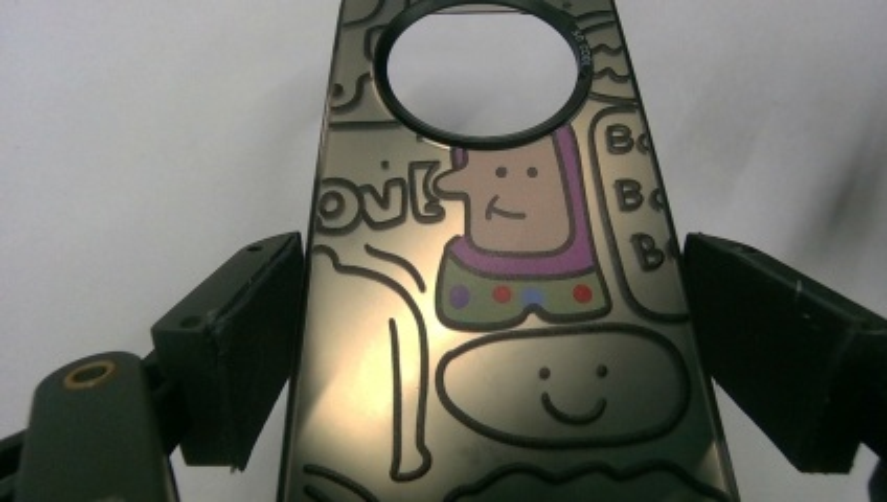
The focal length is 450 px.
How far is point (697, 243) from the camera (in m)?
0.083
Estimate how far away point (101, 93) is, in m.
0.167
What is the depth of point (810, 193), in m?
0.172
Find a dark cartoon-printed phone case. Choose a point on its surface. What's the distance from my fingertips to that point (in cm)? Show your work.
Where the fingertips would meet: at (484, 277), depth ~ 11.2 cm
Dark cartoon-printed phone case: at (501, 381), depth ~ 7.5 cm
Forward = object depth - fingertip depth = 7.5 - 11.2 = -3.7 cm
Right of the fingertips ~ -0.1 cm
Down from the fingertips ~ 1.5 cm
Distance = sqrt(forward**2 + right**2 + down**2) = sqrt((-3.7)**2 + (-0.1)**2 + 1.5**2) = 4.0 cm
